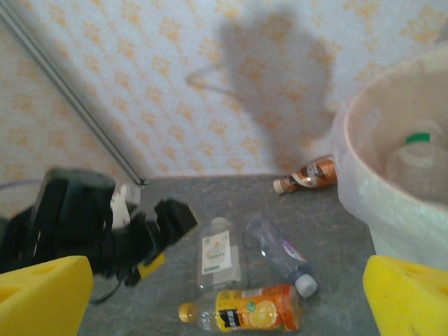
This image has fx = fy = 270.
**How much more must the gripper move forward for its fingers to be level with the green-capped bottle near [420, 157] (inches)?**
8in

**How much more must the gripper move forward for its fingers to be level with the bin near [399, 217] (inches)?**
4in

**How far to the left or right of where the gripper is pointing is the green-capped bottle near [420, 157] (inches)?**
right by 9in

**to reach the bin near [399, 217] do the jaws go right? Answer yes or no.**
yes

